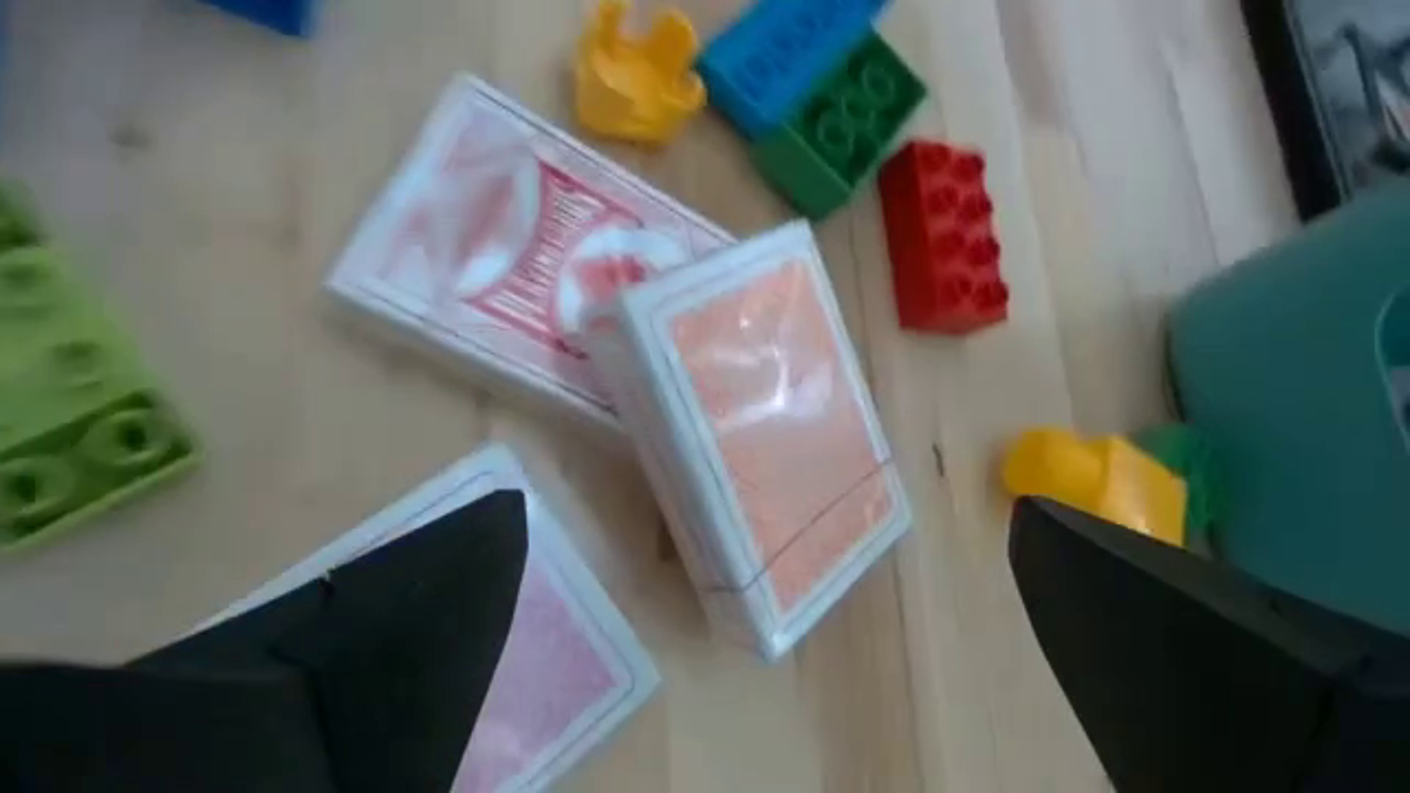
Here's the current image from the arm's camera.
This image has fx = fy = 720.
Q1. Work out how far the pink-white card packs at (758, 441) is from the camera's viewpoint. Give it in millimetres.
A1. That's 165 millimetres.

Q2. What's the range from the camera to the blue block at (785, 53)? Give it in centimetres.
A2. It's 23.3 centimetres away.

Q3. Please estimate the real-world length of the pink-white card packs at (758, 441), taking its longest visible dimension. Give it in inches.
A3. I'd put the pink-white card packs at (758, 441) at 3.5 inches.

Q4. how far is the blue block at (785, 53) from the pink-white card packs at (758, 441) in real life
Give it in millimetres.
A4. Around 141 millimetres, point to point.

